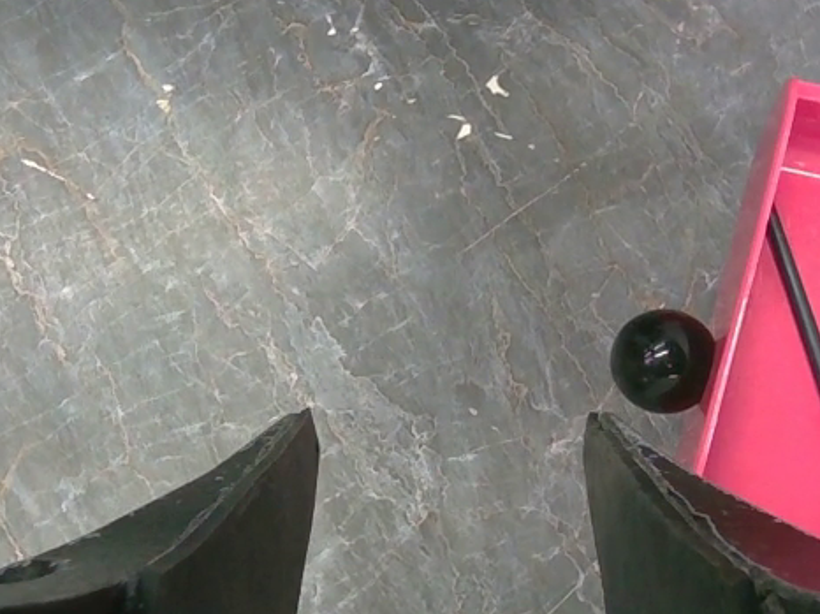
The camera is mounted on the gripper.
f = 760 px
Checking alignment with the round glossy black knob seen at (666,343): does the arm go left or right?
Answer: I'm going with right.
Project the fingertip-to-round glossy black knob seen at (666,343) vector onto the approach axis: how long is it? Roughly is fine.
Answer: It's 5 centimetres.
